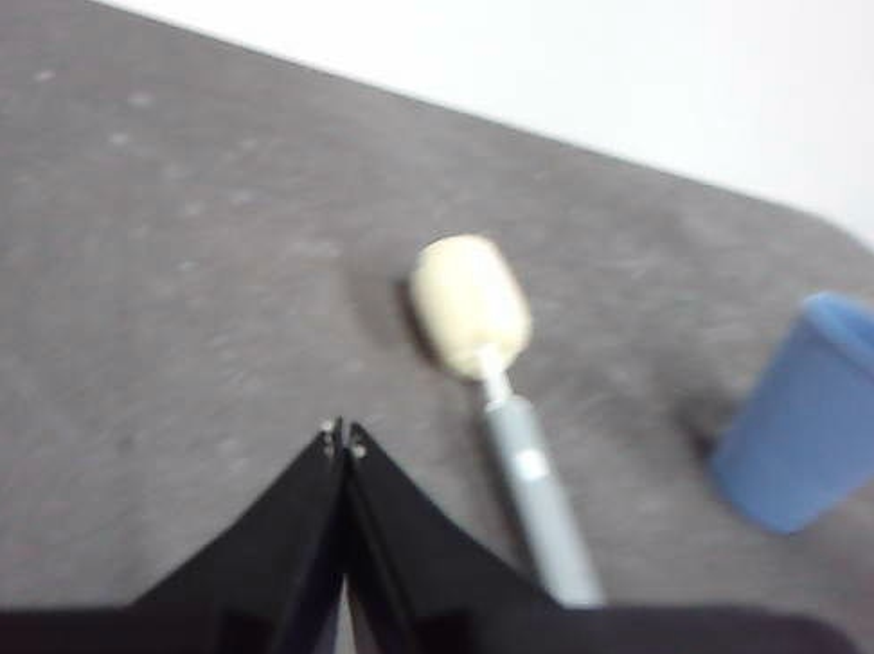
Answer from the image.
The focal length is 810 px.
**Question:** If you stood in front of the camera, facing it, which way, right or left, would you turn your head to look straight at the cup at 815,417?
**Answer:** left

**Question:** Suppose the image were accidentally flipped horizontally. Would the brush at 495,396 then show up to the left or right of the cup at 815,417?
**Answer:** right

